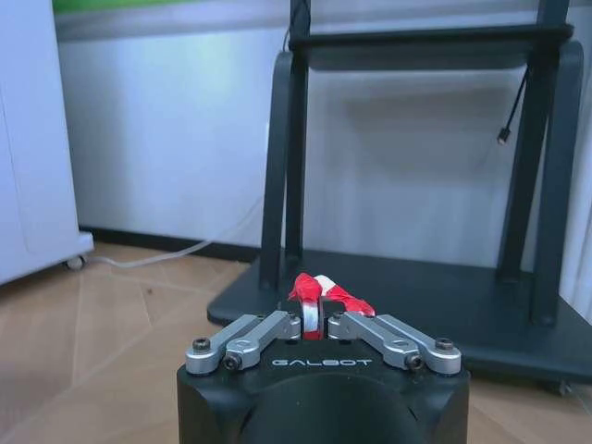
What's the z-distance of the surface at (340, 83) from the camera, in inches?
38 in or so.

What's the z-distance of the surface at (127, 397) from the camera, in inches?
23 in or so.

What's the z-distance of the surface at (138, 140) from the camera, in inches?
47 in or so.

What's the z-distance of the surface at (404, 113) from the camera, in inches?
37 in or so.

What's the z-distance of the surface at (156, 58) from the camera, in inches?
44 in or so.

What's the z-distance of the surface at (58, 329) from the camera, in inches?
30 in or so.

